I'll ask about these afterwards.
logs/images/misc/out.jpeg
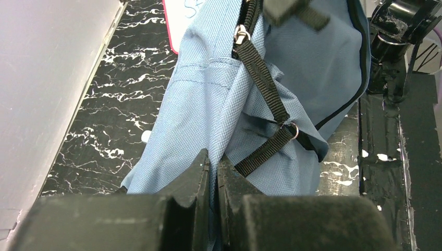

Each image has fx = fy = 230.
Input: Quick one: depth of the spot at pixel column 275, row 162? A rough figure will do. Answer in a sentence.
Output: The spot at pixel column 275, row 162 lies at roughly 0.15 m from the camera.
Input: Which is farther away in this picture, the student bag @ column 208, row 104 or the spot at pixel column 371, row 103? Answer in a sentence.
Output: Of the student bag @ column 208, row 104 and the spot at pixel column 371, row 103, the camera is farther from the spot at pixel column 371, row 103.
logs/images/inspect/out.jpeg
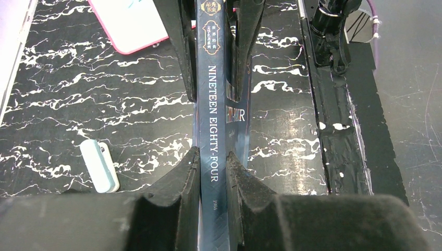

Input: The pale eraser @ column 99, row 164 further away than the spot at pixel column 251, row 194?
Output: Yes.
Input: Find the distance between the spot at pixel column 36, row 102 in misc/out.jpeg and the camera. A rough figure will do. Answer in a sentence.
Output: The depth of the spot at pixel column 36, row 102 in misc/out.jpeg is 0.56 m.
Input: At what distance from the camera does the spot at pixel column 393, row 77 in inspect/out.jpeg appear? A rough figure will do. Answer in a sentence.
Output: The camera is separated from the spot at pixel column 393, row 77 in inspect/out.jpeg by 0.44 m.
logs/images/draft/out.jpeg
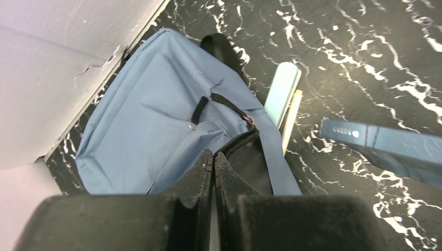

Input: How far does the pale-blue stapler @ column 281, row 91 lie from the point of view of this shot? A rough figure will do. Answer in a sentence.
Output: The depth of the pale-blue stapler @ column 281, row 91 is 0.31 m.
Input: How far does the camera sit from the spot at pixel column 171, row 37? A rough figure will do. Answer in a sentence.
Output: The z-distance from the camera to the spot at pixel column 171, row 37 is 0.30 m.
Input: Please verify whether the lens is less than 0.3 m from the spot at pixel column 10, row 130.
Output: No.
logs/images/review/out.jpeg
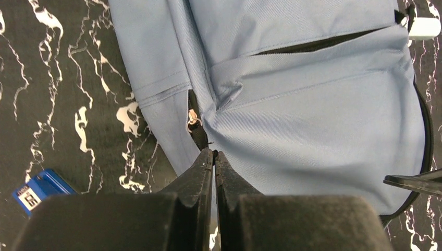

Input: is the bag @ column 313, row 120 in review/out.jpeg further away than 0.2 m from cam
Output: Yes.
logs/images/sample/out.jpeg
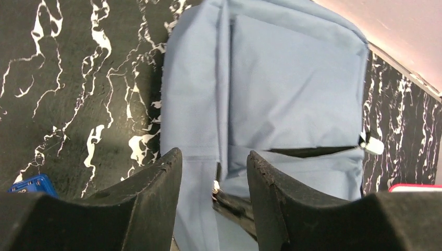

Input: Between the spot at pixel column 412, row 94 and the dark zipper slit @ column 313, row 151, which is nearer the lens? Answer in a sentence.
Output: Weighing the dark zipper slit @ column 313, row 151 against the spot at pixel column 412, row 94 for camera distance, the nearer is the dark zipper slit @ column 313, row 151.
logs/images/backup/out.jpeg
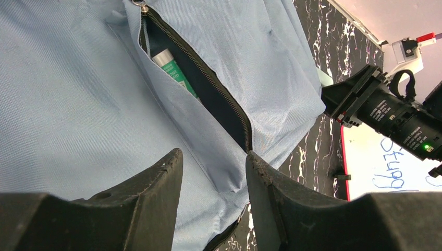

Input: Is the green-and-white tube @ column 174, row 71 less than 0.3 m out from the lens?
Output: Yes.
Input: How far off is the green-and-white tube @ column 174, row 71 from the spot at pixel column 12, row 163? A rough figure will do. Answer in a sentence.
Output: The spot at pixel column 12, row 163 and the green-and-white tube @ column 174, row 71 sit about 0.15 m from each other.
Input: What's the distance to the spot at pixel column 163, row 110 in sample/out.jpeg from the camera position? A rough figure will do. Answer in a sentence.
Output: The spot at pixel column 163, row 110 in sample/out.jpeg is at a depth of 0.24 m.
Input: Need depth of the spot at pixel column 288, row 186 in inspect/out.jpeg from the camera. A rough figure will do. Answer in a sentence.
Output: The spot at pixel column 288, row 186 in inspect/out.jpeg has a depth from the camera of 0.40 m.
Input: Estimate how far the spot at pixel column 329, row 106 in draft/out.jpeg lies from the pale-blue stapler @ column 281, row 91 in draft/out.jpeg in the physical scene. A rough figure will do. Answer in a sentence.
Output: In the real scene, the pale-blue stapler @ column 281, row 91 in draft/out.jpeg and the spot at pixel column 329, row 106 in draft/out.jpeg are separated by 0.08 m, point to point.
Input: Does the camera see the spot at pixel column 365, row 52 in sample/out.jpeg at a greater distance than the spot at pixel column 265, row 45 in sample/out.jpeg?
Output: Yes.
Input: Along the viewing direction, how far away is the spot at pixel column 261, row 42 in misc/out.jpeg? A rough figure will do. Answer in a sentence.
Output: The range from the camera to the spot at pixel column 261, row 42 in misc/out.jpeg is 0.13 m.
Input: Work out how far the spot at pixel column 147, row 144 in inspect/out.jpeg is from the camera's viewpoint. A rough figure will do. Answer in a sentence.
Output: Seen from the camera, the spot at pixel column 147, row 144 in inspect/out.jpeg lies at a depth of 0.46 m.
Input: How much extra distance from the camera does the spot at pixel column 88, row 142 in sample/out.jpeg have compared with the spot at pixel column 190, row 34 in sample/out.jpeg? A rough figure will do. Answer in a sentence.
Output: Compared with the spot at pixel column 190, row 34 in sample/out.jpeg, the spot at pixel column 88, row 142 in sample/out.jpeg is farther from the lens by 0.04 m.
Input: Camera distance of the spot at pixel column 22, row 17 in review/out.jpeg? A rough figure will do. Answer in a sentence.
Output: The distance between the camera and the spot at pixel column 22, row 17 in review/out.jpeg comes out to 0.25 m.
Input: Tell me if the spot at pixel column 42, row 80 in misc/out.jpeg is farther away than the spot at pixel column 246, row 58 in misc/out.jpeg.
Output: Yes.
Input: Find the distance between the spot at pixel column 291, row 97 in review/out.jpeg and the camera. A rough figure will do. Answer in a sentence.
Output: The camera sees the spot at pixel column 291, row 97 in review/out.jpeg at a depth of 0.24 m.
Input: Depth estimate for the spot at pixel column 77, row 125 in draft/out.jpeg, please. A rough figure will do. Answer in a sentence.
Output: In camera coordinates, the spot at pixel column 77, row 125 in draft/out.jpeg has a depth of 0.55 m.
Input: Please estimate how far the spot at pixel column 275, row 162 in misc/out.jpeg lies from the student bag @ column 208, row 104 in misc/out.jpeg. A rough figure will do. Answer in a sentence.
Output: distance from the spot at pixel column 275, row 162 in misc/out.jpeg to the student bag @ column 208, row 104 in misc/out.jpeg is roughly 0.06 m
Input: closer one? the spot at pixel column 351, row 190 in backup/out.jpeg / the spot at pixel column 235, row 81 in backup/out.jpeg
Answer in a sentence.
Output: From the camera's viewpoint, the closer of the spot at pixel column 351, row 190 in backup/out.jpeg and the spot at pixel column 235, row 81 in backup/out.jpeg is the spot at pixel column 235, row 81 in backup/out.jpeg.
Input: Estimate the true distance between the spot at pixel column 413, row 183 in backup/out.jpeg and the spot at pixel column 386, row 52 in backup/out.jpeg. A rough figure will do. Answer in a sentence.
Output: Going straight from the spot at pixel column 413, row 183 in backup/out.jpeg to the spot at pixel column 386, row 52 in backup/out.jpeg covers 0.47 m.
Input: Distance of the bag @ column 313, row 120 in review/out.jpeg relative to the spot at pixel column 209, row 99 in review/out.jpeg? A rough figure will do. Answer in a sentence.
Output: The distance of the spot at pixel column 209, row 99 in review/out.jpeg from the bag @ column 313, row 120 in review/out.jpeg is about 0.12 m.
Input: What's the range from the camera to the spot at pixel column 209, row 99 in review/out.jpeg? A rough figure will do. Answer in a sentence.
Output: The distance from the camera to the spot at pixel column 209, row 99 in review/out.jpeg is 0.21 m.
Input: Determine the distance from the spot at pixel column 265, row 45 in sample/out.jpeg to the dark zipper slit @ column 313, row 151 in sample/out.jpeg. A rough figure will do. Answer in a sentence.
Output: The distance from the spot at pixel column 265, row 45 in sample/out.jpeg to the dark zipper slit @ column 313, row 151 in sample/out.jpeg is 0.14 m.
